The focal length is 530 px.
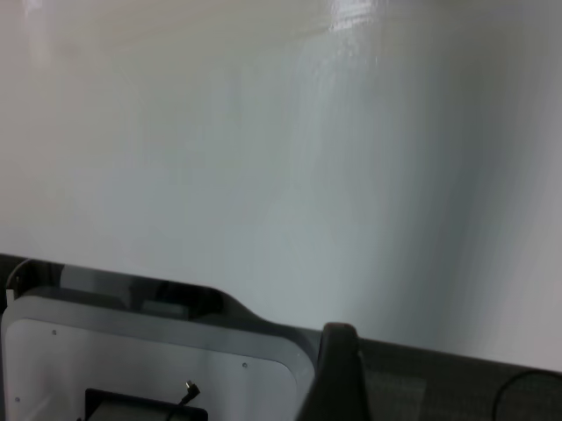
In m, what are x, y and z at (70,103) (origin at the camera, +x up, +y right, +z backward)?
(0.087, -0.161, -0.422)

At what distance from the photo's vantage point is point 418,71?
0.38 meters

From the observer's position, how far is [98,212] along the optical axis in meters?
0.45

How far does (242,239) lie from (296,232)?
0.04 metres

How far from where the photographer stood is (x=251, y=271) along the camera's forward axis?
450 mm

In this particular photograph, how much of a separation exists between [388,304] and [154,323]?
1.529 ft

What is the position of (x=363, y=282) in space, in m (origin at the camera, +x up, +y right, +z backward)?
(-0.056, 0.072, -0.440)

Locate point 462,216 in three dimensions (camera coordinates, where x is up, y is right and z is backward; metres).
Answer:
(-0.001, 0.142, -0.411)

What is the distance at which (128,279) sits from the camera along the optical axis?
838mm

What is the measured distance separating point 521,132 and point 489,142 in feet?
0.07

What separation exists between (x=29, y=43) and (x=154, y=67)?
0.10 metres

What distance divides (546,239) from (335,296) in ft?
0.55

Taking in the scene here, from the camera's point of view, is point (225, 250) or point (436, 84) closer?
point (436, 84)

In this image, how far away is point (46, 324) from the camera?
80.8 cm

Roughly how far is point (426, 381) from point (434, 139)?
1.14 m

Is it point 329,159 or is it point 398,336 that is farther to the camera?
point 398,336

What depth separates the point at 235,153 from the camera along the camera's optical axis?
418mm

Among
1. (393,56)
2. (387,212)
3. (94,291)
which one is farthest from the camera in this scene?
(94,291)

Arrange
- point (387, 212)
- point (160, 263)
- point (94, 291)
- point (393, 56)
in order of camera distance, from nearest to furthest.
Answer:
1. point (393, 56)
2. point (387, 212)
3. point (160, 263)
4. point (94, 291)

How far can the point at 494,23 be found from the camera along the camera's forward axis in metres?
0.36

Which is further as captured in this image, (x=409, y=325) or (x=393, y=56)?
(x=409, y=325)

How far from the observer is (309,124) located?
0.40 meters

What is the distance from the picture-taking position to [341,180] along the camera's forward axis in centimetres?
41.3
